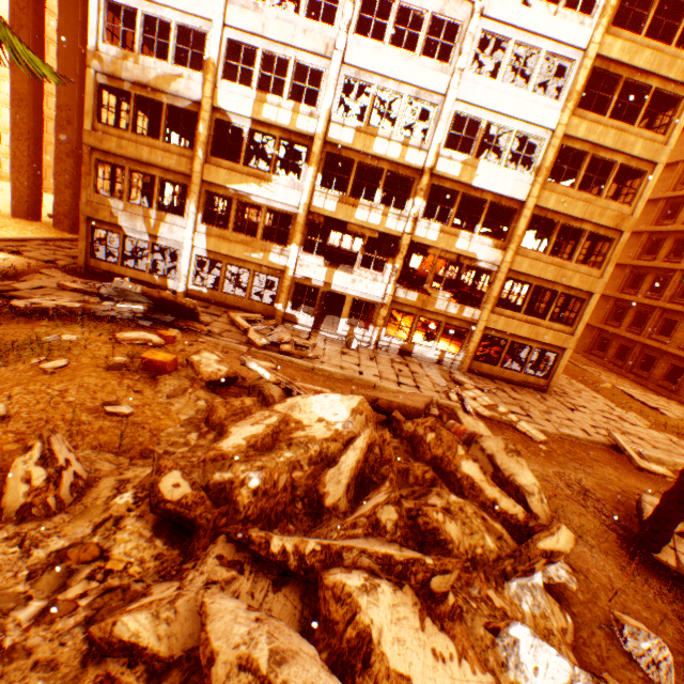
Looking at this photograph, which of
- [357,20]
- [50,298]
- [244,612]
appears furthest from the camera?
[357,20]

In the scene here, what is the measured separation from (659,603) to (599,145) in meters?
17.1

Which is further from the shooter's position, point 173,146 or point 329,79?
point 173,146

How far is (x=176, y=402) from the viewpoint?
23.2 feet

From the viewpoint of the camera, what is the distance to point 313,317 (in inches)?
693

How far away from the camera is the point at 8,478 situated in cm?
392

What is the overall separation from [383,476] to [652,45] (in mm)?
20722

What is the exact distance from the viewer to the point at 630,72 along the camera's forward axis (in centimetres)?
1439

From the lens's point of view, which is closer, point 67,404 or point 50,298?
point 67,404

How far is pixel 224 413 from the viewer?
6336mm

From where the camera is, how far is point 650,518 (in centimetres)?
754

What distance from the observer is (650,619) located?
593 cm

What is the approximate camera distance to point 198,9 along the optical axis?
1380 centimetres

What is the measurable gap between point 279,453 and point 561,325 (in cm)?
1757

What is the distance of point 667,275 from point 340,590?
123 feet

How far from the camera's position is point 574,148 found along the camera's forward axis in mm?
15234

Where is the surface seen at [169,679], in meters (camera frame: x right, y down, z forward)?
(-1.24, 2.42, 2.46)

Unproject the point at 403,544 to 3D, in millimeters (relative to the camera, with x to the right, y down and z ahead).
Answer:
(643, 2120, 3580)

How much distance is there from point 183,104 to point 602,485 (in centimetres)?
2111

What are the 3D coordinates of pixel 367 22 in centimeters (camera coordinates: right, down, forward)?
(123, -1562, 1675)

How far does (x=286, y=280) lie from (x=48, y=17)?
5652 centimetres

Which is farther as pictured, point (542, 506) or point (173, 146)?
point (173, 146)

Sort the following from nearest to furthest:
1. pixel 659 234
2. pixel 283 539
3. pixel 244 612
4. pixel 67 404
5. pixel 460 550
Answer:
pixel 244 612
pixel 283 539
pixel 460 550
pixel 67 404
pixel 659 234
